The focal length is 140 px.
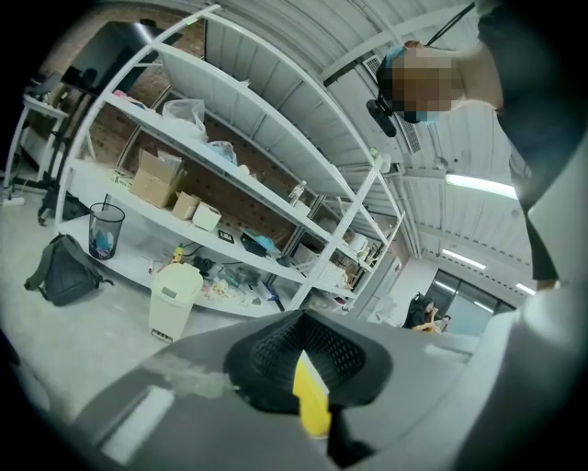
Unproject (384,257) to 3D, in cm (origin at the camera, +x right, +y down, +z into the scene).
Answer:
(157.2, 33.9, 225.6)

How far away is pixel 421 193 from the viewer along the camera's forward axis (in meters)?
2.075

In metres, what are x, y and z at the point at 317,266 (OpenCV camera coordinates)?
(0.169, 0.235, 1.142)

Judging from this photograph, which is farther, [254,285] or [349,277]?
[349,277]

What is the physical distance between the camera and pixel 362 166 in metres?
1.265

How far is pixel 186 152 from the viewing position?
861 mm

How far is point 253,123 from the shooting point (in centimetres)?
83.5

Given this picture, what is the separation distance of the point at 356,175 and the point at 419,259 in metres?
4.583

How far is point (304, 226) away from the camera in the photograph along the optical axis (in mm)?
1415

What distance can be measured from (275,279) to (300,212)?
1004 mm

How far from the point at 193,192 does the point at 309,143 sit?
1.070 meters

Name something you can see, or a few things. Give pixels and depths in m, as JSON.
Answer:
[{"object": "white bin", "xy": [174, 298], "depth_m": 0.438}]

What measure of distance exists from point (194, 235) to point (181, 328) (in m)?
0.517

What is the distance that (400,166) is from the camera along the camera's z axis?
1.666m

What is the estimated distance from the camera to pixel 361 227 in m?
1.772

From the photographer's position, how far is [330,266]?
1245 mm

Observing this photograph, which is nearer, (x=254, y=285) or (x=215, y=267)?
(x=215, y=267)

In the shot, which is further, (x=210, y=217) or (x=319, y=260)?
(x=319, y=260)
